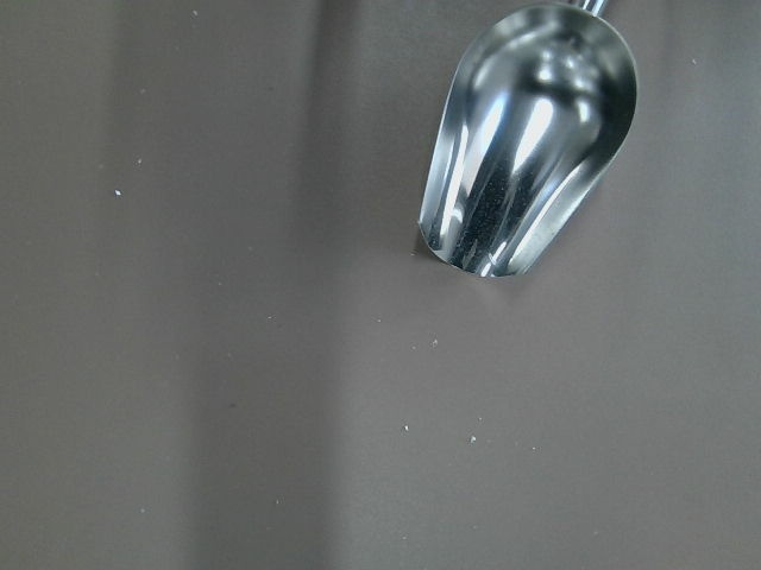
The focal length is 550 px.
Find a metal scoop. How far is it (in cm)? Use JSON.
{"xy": [542, 97], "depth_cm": 30.3}
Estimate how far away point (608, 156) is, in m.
0.295
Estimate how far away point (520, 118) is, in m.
0.305
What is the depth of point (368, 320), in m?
0.330
